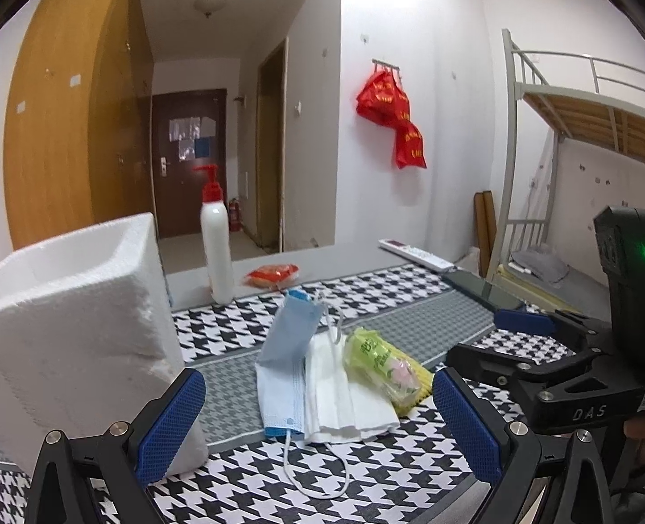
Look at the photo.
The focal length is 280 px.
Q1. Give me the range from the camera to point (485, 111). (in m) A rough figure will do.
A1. about 1.8 m

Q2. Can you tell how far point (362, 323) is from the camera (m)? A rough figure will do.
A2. about 0.3 m

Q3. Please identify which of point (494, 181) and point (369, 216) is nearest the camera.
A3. point (369, 216)

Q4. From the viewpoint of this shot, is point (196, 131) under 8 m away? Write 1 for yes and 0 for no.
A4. 1

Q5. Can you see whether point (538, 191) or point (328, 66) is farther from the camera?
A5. point (538, 191)

